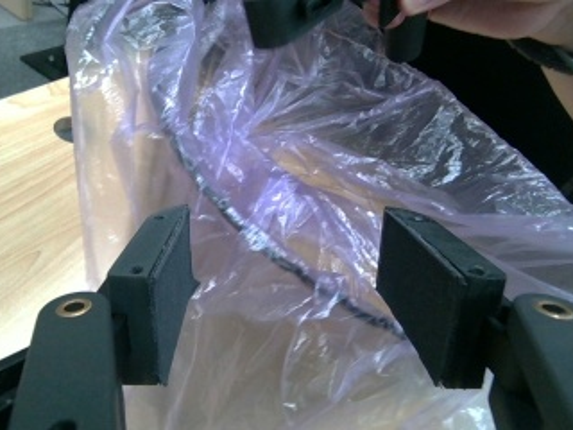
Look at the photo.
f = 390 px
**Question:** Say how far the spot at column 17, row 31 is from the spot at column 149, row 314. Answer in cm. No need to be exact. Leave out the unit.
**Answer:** 199

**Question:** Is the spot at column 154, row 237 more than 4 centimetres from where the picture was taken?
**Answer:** yes

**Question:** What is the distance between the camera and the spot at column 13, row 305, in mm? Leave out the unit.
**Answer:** 289

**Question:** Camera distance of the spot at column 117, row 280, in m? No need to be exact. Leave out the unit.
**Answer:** 0.07

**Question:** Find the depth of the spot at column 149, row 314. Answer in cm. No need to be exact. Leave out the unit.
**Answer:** 7

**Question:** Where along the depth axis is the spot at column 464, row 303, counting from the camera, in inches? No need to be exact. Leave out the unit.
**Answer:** 3

